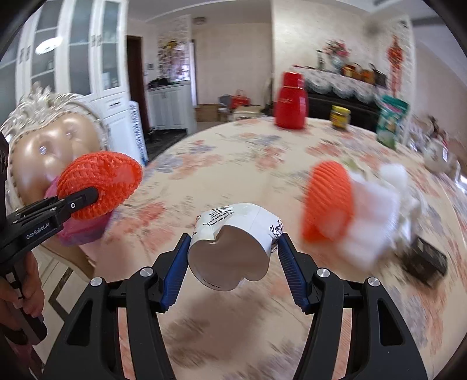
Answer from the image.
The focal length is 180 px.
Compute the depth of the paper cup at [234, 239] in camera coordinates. 3.9in
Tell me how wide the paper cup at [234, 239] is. 1.9in
